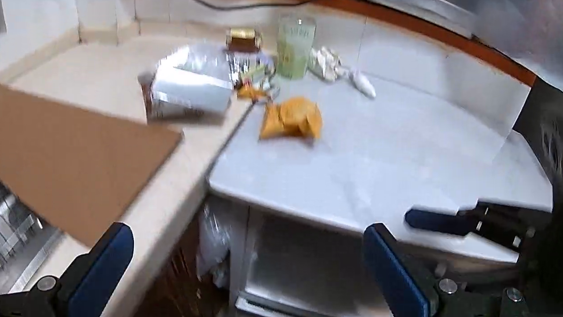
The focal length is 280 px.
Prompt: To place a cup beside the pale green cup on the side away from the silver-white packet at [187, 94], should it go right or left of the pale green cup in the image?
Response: right

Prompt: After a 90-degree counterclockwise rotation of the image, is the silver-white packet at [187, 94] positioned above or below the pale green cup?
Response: below

